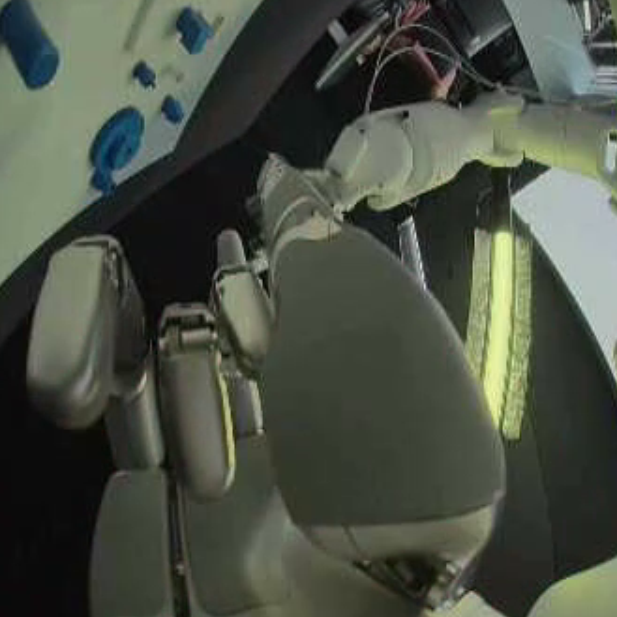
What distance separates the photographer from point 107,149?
16.8 cm

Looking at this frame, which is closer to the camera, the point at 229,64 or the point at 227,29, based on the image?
the point at 227,29

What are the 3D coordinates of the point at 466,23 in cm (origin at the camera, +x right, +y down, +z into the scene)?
(77.3, -107.2, 76.9)

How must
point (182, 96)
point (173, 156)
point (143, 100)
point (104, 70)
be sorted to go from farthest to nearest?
1. point (173, 156)
2. point (182, 96)
3. point (143, 100)
4. point (104, 70)

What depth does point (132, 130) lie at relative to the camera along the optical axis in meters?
0.177

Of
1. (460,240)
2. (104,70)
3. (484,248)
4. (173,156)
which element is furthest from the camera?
(460,240)

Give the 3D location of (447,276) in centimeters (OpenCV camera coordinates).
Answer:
(113.1, -19.1, 189.4)

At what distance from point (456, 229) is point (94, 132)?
2.434m

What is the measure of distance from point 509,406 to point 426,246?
6.976 ft

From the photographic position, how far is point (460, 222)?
6.563 feet

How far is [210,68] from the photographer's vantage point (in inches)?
9.57

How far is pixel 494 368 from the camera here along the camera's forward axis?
41.7 centimetres

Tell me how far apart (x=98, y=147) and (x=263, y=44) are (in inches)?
11.26

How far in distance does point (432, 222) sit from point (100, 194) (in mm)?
2644

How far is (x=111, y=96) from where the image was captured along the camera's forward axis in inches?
5.42

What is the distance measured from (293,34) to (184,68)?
28.0 centimetres

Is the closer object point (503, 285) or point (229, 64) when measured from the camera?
point (229, 64)

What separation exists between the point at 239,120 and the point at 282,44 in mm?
235

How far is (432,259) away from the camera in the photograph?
213.4 cm

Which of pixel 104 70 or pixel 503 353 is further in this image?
pixel 503 353

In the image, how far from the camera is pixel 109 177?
0.198 metres

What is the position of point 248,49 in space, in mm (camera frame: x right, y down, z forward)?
(-86, -294, 281)

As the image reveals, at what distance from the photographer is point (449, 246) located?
2.007 meters
